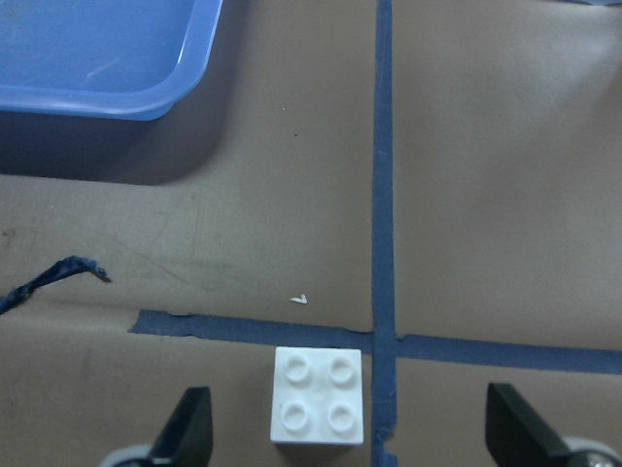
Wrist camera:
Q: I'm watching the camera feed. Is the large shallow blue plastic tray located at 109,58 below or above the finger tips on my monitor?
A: above
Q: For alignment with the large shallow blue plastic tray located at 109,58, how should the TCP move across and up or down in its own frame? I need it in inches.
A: left 5.0 inches and up 5.7 inches
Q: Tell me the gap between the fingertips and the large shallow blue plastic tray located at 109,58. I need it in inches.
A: 8.8 inches
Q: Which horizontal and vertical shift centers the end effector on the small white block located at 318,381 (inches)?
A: left 0.4 inches and up 0.2 inches
